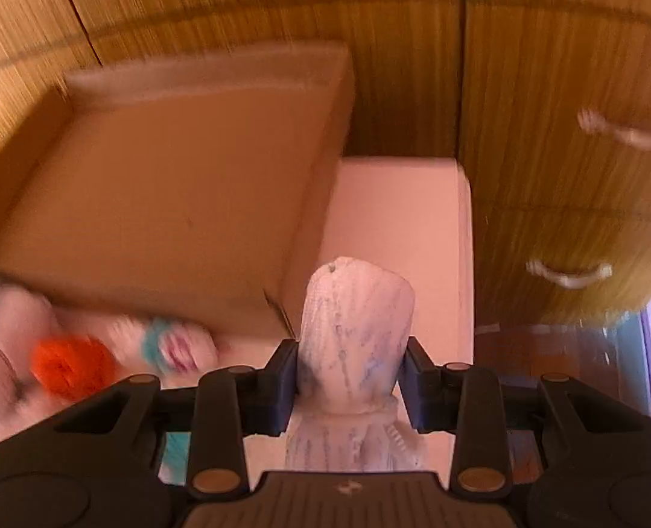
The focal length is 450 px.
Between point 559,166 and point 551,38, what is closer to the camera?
point 551,38

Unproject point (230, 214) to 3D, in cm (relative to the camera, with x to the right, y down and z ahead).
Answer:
(-5.8, -3.0, 26.7)

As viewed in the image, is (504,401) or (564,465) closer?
(564,465)

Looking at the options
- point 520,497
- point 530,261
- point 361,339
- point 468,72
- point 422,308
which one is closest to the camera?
point 520,497

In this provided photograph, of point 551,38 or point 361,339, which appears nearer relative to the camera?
point 361,339

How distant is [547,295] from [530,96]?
321 millimetres

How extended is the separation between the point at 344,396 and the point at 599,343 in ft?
2.152

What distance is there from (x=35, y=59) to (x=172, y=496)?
43.4 cm

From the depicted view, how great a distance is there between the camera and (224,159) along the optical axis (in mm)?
296

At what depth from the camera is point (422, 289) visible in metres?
0.225

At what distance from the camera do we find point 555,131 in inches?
12.60

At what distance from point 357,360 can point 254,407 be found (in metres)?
0.035

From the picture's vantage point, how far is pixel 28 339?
20.1 centimetres

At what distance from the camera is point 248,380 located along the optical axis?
96 millimetres

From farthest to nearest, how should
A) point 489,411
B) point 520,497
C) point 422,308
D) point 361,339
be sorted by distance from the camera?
point 422,308
point 361,339
point 489,411
point 520,497

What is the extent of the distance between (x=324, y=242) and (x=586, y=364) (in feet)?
1.831

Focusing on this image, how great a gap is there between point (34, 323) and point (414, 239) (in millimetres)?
219

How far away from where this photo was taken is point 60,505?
4.7cm

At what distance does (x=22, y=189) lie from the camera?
307 millimetres

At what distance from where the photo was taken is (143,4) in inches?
10.87

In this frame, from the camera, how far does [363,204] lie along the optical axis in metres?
0.263

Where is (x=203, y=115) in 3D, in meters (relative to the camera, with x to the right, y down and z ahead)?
(-0.097, -0.115, 0.326)

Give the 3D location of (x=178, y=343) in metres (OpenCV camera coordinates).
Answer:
(-0.068, 0.036, 0.195)
